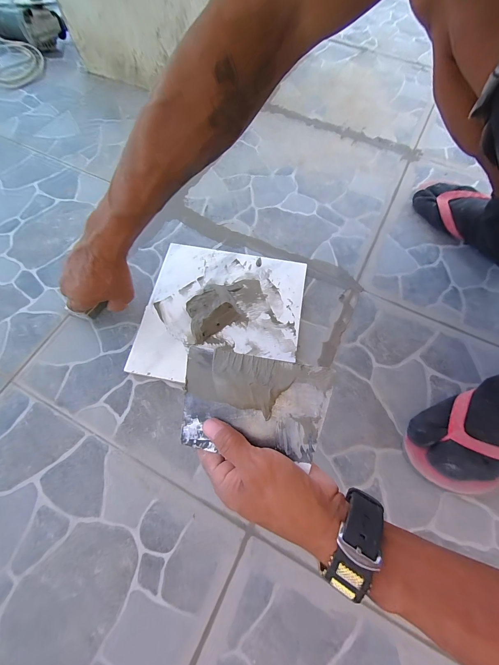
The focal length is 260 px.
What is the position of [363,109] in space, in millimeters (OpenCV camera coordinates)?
(294, -578, 682)

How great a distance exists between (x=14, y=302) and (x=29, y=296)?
0.024 m

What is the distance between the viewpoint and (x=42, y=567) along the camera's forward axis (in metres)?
0.310

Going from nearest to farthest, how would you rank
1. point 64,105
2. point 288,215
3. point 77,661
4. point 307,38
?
point 307,38 < point 77,661 < point 288,215 < point 64,105

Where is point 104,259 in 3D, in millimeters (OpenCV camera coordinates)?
(-166, -83, 301)

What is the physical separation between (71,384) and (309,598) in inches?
16.29

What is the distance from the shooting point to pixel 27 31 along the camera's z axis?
2.334ft

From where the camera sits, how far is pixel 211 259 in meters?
0.476

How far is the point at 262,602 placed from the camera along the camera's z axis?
0.300 meters

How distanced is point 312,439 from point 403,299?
1.166 feet

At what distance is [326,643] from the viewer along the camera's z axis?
0.941 ft

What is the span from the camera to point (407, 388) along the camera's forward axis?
39.9cm

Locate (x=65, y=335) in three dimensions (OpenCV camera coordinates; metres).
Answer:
(-0.294, 0.004, 0.423)

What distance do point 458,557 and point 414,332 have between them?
0.322 metres

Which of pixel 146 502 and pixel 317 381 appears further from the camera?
pixel 146 502

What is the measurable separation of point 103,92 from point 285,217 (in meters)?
0.614

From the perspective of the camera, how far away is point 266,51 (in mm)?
207

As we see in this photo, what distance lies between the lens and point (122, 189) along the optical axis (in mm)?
263

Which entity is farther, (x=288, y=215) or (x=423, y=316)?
(x=288, y=215)

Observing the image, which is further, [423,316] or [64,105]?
[64,105]

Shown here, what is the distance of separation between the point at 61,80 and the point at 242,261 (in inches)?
30.65

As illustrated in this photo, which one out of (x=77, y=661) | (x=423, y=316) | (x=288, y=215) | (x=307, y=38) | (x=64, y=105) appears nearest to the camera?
(x=307, y=38)

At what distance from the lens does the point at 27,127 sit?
2.047 ft
